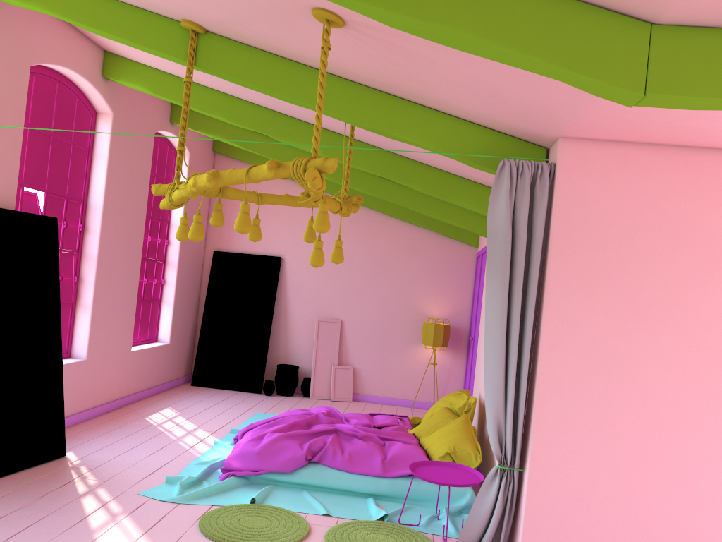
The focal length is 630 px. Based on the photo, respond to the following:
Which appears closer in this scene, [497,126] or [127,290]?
[497,126]

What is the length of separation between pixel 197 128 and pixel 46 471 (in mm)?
4943

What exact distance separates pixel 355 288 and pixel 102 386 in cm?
418

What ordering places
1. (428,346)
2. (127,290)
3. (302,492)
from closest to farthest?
(302,492) → (127,290) → (428,346)

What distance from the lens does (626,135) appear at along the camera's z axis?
3840 mm

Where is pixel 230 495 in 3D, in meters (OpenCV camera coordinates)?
(-1.09, 1.81, 5.21)

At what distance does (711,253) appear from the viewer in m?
3.90

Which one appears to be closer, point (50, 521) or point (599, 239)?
point (599, 239)

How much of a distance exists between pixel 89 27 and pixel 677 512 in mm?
5298

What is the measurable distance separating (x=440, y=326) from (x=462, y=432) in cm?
375

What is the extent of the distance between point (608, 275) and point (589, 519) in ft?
5.05

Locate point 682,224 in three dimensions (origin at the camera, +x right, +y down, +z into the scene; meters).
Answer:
(2.02, -0.34, 3.93)

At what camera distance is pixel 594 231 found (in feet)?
13.1

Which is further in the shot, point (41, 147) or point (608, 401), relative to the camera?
point (41, 147)

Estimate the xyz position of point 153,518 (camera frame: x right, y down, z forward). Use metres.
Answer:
(-1.52, 1.76, 4.59)

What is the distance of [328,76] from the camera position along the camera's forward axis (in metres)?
4.52

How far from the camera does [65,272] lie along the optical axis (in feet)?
22.6

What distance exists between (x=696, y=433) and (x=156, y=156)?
7.50m

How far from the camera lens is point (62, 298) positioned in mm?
6843

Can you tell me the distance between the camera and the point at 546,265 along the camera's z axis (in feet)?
13.3

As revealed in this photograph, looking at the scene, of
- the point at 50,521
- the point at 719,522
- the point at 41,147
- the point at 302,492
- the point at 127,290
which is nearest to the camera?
the point at 719,522

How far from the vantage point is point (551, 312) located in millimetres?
3998

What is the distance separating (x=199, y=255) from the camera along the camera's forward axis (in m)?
10.3
